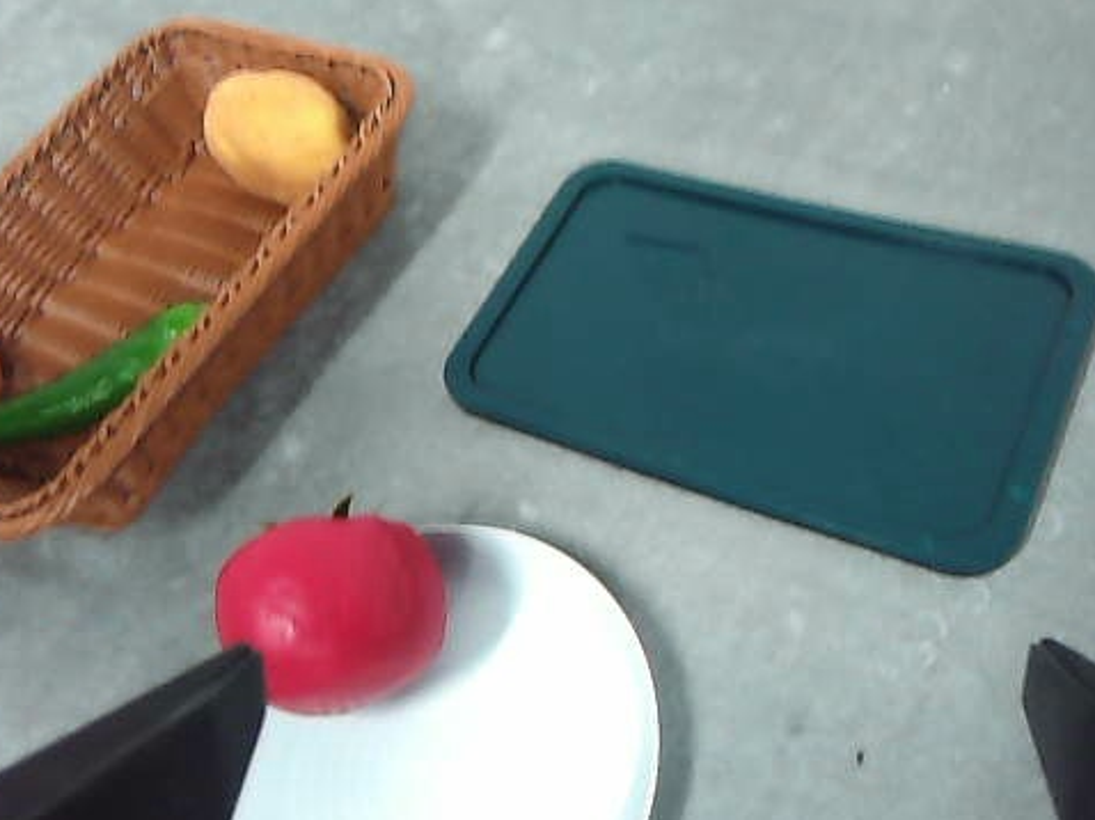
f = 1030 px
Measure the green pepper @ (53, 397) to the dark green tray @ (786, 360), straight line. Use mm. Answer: 333
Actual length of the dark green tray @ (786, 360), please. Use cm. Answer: 26.8
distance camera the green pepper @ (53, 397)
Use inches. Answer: 18.6
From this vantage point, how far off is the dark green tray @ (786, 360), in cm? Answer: 45.6
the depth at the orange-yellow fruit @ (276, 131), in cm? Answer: 50.6
